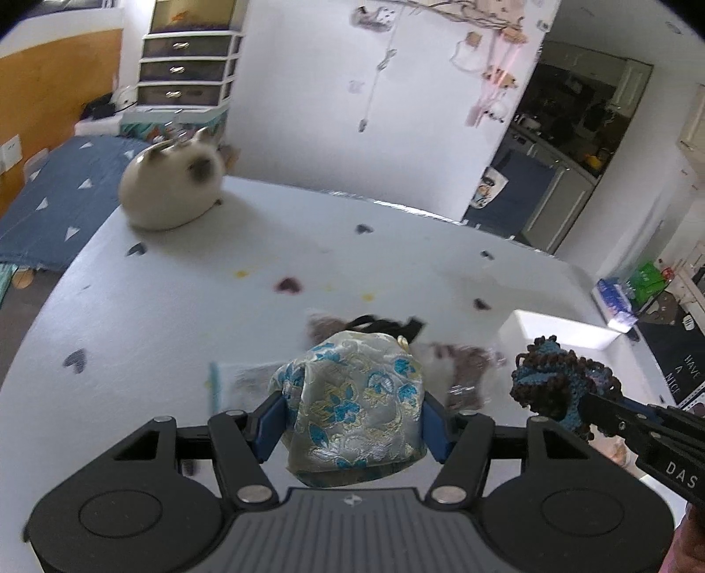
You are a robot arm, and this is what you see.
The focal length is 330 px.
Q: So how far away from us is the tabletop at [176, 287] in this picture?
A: That's 35.0 centimeters.
